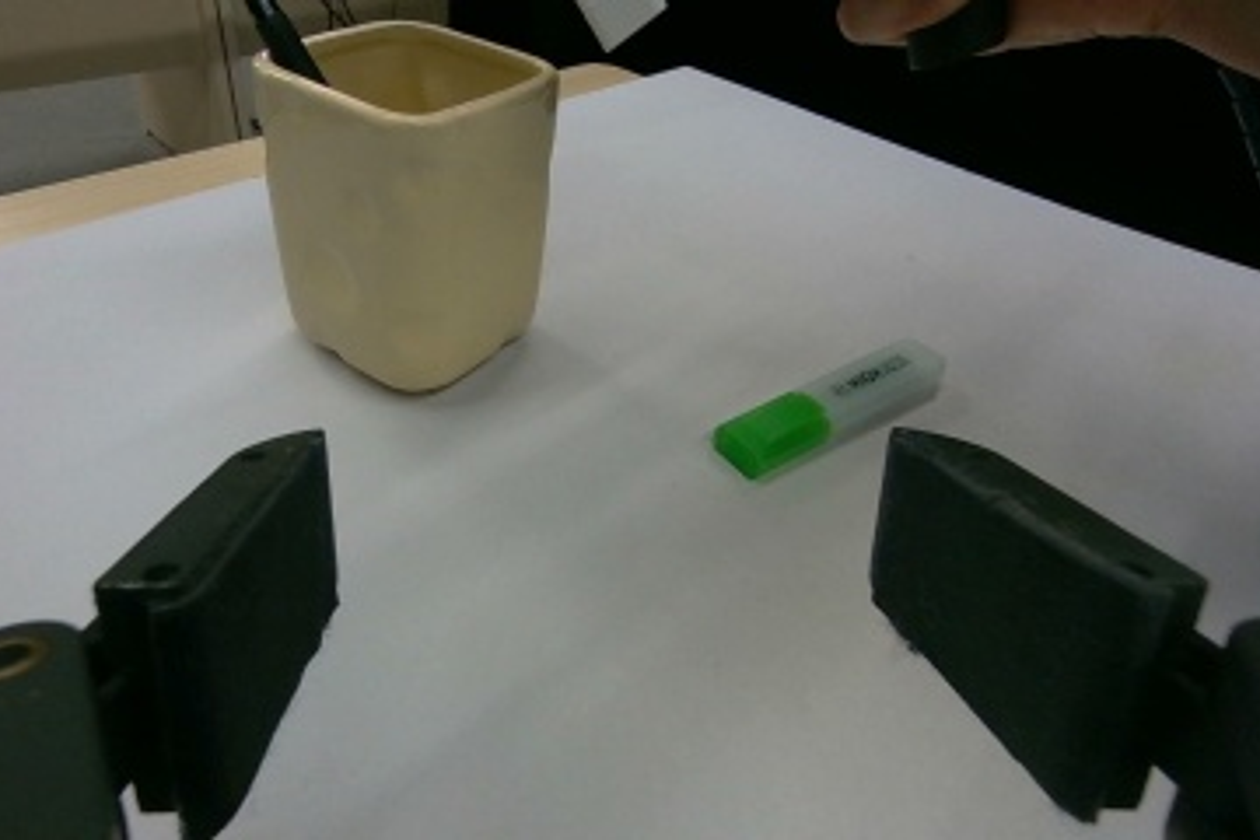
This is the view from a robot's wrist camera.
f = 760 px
**To fix the centring error on the cup, should the camera be rotated left or right?**
left

**If the gripper is at the image centre, which way, left or right, must it move in the image to reach the cup?**
left

